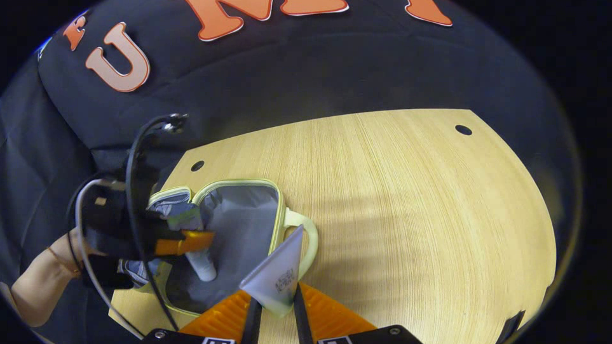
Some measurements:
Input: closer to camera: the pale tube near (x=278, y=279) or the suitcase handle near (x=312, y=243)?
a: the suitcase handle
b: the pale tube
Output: b
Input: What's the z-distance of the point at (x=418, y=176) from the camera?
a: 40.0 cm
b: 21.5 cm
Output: a
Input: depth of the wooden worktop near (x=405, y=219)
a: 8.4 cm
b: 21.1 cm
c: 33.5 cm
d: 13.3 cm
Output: c
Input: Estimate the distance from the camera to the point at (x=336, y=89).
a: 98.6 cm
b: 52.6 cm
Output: b
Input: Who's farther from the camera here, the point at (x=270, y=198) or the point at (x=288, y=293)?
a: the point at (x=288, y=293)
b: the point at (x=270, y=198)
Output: b
